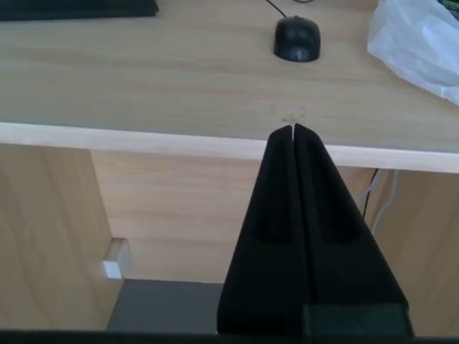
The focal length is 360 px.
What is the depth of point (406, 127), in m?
0.306
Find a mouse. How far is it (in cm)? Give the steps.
Pixel: (298, 39)
Endpoints: (274, 39), (320, 39)
Size in pixels = 320 - 274 = 46 px
Physical size ≈ 5.2 cm
Distance from the camera = focal length × physical size / size in pixels = 360 × 5.2 / 46 = 40.7 cm
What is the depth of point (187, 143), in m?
0.280
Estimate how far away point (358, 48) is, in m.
0.446
